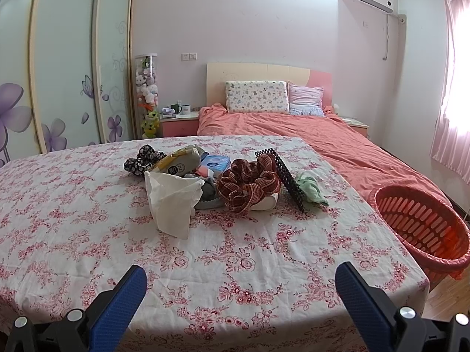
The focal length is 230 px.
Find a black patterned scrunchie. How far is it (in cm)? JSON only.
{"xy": [147, 156], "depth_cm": 42.5}
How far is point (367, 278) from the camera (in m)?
0.231
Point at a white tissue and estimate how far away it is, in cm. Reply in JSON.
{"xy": [174, 196], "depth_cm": 28.3}
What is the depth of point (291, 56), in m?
2.249
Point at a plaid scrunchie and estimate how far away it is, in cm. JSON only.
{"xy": [246, 183], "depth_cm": 32.2}
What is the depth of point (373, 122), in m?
2.787
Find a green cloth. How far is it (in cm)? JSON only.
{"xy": [307, 183], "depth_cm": 35.0}
